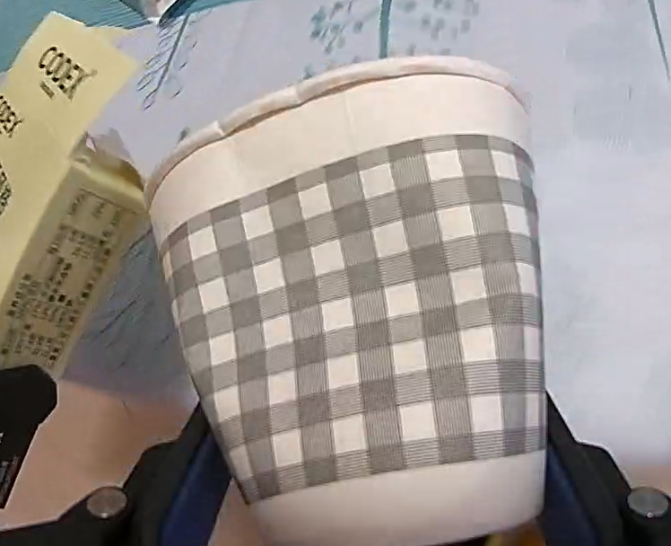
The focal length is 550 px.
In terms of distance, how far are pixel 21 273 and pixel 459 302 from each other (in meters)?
0.113

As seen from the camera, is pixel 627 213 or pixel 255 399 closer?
pixel 255 399

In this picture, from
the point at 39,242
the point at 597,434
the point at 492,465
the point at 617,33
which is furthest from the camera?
the point at 617,33

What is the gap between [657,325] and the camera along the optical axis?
15.6cm

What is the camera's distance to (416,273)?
0.085 m

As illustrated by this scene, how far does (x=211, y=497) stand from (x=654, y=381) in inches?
5.36

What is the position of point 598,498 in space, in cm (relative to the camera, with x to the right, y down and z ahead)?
(4.3, 3.8, 7.8)

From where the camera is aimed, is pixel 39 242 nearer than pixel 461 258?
No

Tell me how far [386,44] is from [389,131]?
0.538 ft

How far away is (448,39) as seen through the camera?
0.221 meters

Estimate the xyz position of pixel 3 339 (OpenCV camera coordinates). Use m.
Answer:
(-0.094, 0.019, 0.134)

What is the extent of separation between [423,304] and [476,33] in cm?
17.9

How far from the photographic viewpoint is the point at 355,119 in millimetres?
91

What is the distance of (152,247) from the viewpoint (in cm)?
24.2

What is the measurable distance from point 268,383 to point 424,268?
1.27 inches

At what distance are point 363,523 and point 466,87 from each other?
76mm

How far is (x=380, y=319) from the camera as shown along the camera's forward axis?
0.281 ft

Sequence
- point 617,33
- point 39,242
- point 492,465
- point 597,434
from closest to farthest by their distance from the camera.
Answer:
1. point 492,465
2. point 39,242
3. point 597,434
4. point 617,33

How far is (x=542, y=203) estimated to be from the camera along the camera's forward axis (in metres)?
0.184

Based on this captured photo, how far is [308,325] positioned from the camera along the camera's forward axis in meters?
0.090

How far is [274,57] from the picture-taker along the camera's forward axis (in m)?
0.255

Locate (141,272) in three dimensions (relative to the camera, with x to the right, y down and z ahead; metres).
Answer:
(-0.089, 0.000, 0.241)

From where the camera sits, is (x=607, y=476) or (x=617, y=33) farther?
(x=617, y=33)
